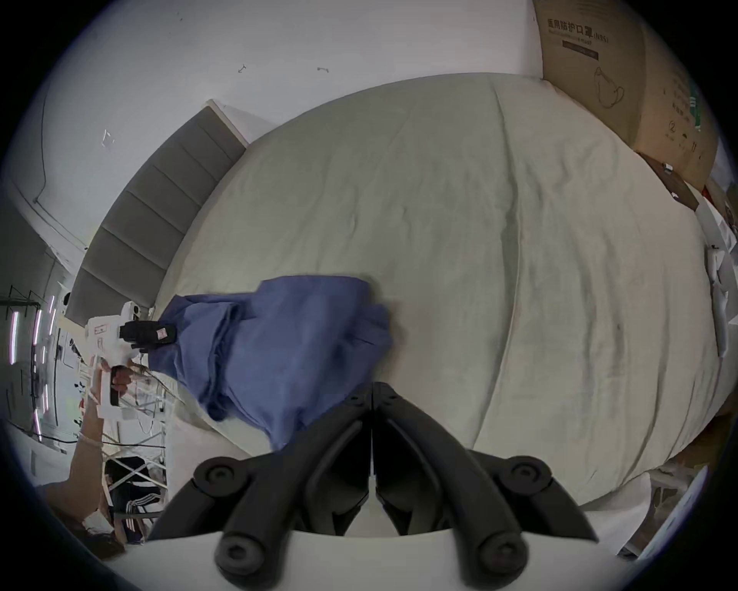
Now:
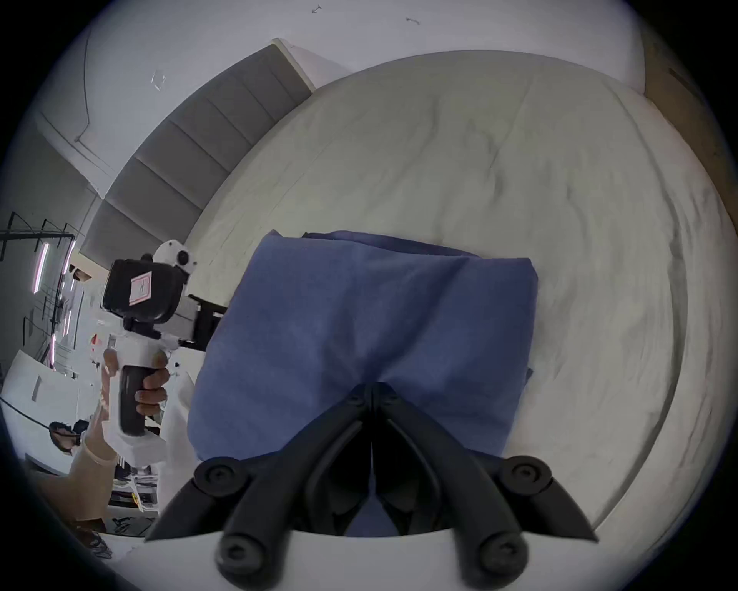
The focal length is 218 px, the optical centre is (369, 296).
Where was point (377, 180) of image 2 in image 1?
[286, 237]
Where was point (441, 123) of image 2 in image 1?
[328, 182]
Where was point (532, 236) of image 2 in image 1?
[371, 254]
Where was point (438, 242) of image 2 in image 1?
[316, 273]
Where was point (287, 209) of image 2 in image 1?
[234, 265]
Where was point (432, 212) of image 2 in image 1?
[315, 254]
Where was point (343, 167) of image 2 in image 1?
[267, 230]
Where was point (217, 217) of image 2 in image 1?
[182, 277]
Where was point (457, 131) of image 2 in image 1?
[337, 186]
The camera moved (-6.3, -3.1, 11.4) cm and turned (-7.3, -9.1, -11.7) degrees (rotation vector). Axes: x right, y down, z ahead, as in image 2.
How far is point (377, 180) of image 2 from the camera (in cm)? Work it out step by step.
Match in image 1: (286, 237)
Lens distortion: too large to triangulate
Depth by eye ≈ 21.3 cm
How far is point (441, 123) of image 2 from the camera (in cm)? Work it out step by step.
Match in image 1: (328, 182)
Lens distortion: too large to triangulate
Depth by eye ≈ 21.2 cm
